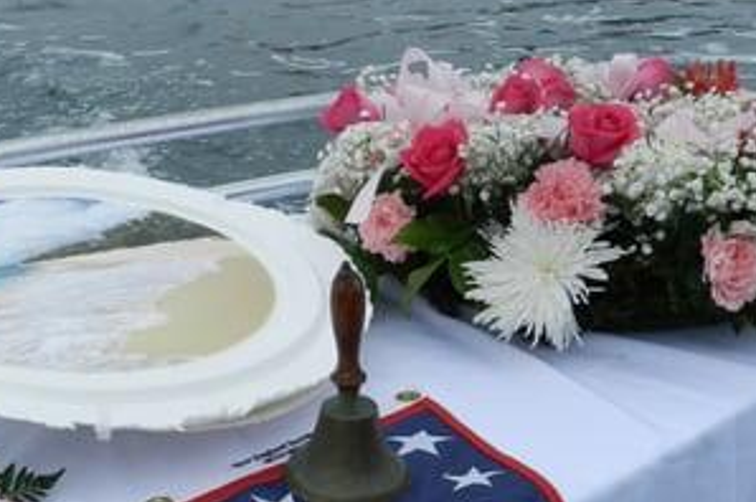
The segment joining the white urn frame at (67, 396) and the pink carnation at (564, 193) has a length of 0.4m.
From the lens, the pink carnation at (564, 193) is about 1.5m away.
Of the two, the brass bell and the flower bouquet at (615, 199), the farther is the flower bouquet.
